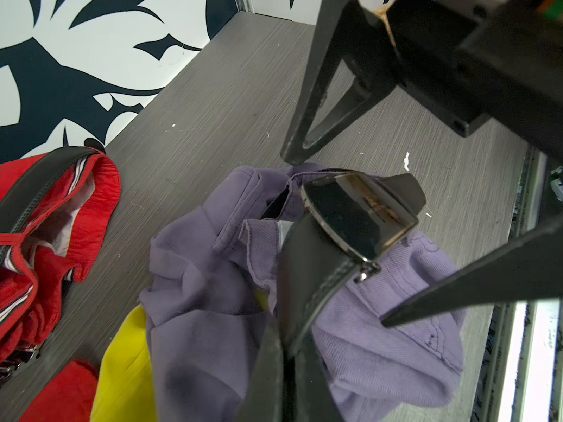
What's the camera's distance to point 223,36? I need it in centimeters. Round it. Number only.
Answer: 62
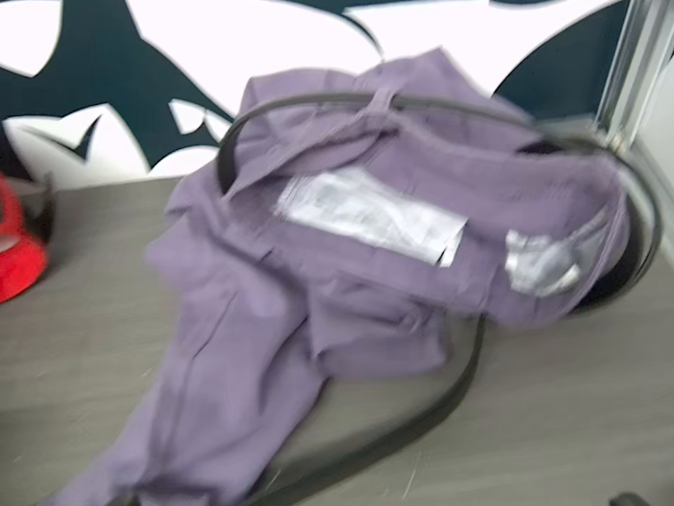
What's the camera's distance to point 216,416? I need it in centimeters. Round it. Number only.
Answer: 32
